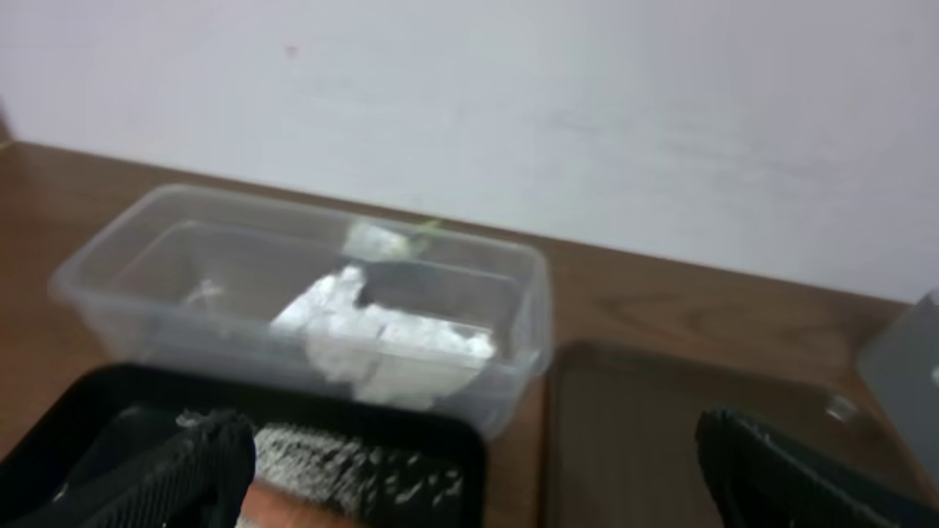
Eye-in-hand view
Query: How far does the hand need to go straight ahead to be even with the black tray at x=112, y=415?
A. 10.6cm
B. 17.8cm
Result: B. 17.8cm
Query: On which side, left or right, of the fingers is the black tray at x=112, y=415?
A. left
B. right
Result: A. left
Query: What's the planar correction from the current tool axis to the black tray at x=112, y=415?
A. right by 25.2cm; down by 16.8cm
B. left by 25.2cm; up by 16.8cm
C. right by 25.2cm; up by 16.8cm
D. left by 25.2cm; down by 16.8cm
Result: D. left by 25.2cm; down by 16.8cm
